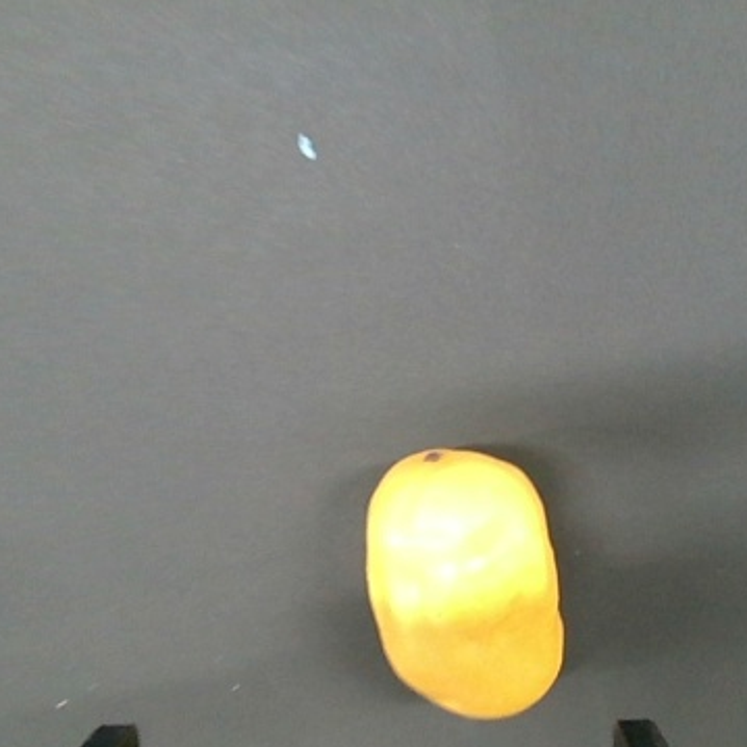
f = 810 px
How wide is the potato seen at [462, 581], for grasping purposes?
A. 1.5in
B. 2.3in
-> B
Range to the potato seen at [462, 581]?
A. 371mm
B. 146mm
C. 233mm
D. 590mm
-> C
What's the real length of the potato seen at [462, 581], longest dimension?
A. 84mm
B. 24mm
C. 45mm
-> A
